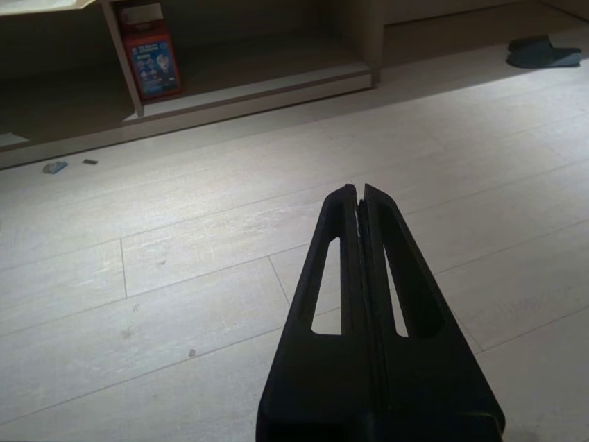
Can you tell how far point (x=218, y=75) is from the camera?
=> 1.58 meters
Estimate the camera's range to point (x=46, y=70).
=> 1.66 meters
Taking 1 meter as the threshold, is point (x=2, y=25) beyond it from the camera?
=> yes
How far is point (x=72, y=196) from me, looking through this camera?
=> 1.24 meters
